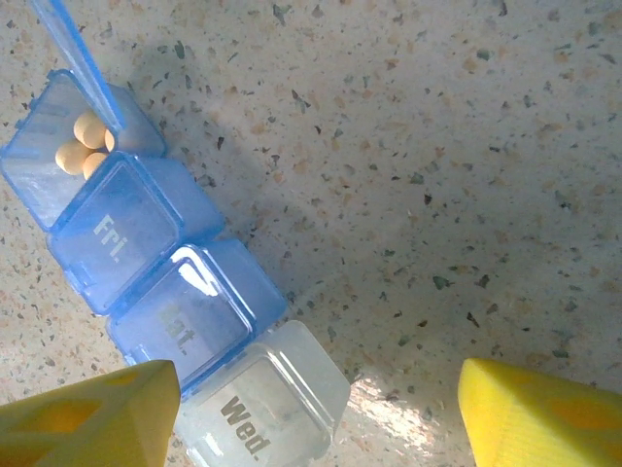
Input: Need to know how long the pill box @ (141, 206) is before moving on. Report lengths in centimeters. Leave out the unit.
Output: 4.5
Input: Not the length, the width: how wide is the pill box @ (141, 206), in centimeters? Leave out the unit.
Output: 3.0
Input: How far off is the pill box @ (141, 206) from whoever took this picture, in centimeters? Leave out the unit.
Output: 9.8
